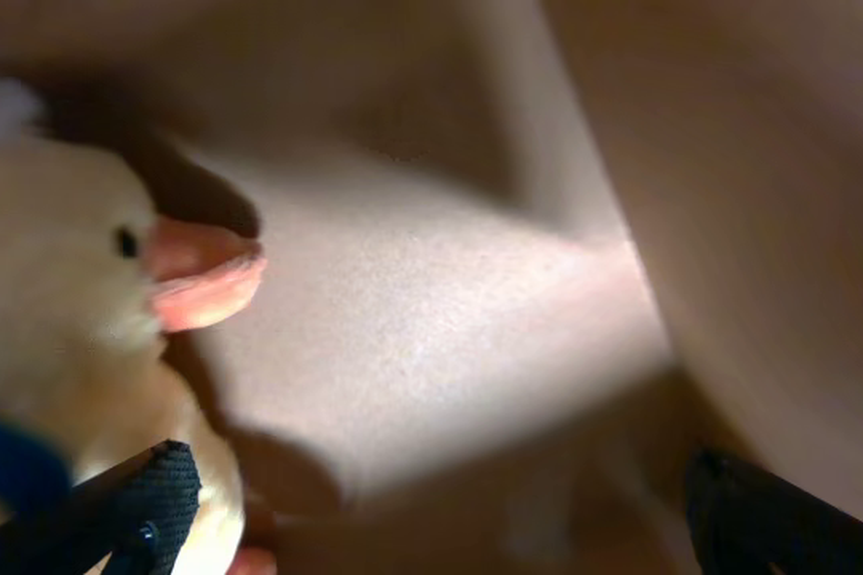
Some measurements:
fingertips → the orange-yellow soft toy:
7cm.
